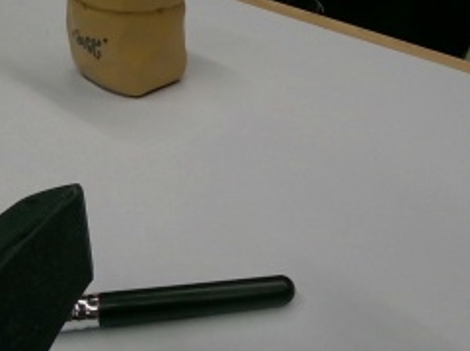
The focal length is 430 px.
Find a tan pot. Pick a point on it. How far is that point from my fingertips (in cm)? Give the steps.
Where the fingertips would meet: at (285, 208), depth ≈ 11.2 cm
Tan pot: at (125, 0), depth ≈ 25.0 cm
Forward = object depth - fingertip depth = 25.0 - 11.2 = 13.8 cm
Right of the fingertips ≈ -8.4 cm
Down from the fingertips ≈ -11.4 cm
Distance = √(forward² + right² + down²) = √(13.8² + (-8.4)² + (-11.4)²) = 19.8 cm
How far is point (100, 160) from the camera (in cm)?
23.3
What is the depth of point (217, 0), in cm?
47.3
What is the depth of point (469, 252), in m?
0.204
